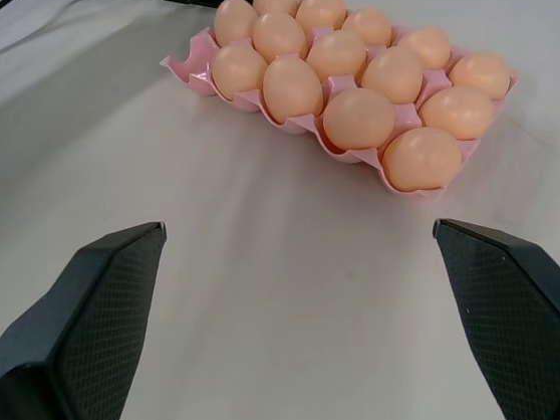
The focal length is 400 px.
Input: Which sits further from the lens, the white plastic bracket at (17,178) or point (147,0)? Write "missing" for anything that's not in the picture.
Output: missing
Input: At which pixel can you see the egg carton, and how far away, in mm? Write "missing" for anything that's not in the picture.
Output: (195,68), 301 mm
